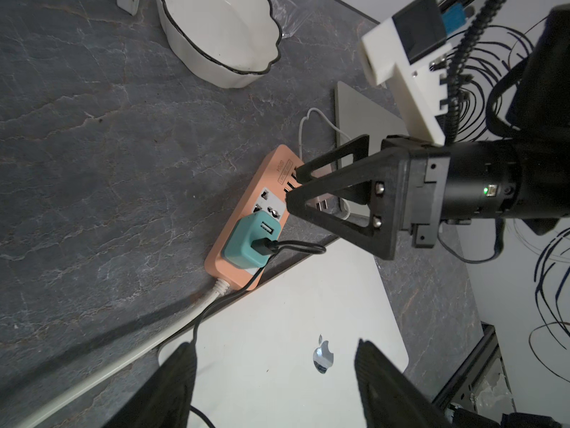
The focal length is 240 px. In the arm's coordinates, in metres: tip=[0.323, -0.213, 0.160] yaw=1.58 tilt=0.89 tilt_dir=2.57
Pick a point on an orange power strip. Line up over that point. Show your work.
Orange power strip: at (273, 180)
Where the gripper would land: (180, 310)
Gap right in the picture ≈ 0.081 m
Gap up in the picture ≈ 0.125 m
Picture right, in the arm's axes = (cos(yaw), sin(yaw)) = (cos(1.58), sin(1.58)) = (-0.009, 1.000)
Picture up, in the arm's axes = (-sin(yaw), cos(yaw)) = (-1.000, -0.009)
Move = gap right × picture right + gap up × picture up = 0.081 × (-0.009, 1.000) + 0.125 × (-1.000, -0.009) = (-0.126, 0.080) m
New position = tip + move = (0.323, -0.213) + (-0.126, 0.080) = (0.197, -0.133) m
Length of the move = √((-0.126)² + 0.080²) = 0.149 m
Lined up before moving (within 0.02 m)? 0.149 ≥ 0.02, so no
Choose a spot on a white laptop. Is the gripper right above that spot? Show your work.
White laptop: at (261, 381)
Where the gripper would land: (180, 310)
Gap right in the picture ≈ 0.079 m
Gap up in the picture ≈ -0.065 m
Picture right, in the arm's axes = (cos(yaw), sin(yaw)) = (cos(1.58), sin(1.58)) = (-0.009, 1.000)
Picture up, in the arm's axes = (-sin(yaw), cos(yaw)) = (-1.000, -0.009)
Move = gap right × picture right + gap up × picture up = 0.079 × (-0.009, 1.000) + (-0.065) × (-1.000, -0.009) = (0.064, 0.080) m
New position = tip + move = (0.323, -0.213) + (0.064, 0.080) = (0.387, -0.133) m
Length of the move = √(0.064² + 0.080²) = 0.102 m
Lined up (within 0.02 m)? 0.102 ≥ 0.02, so no
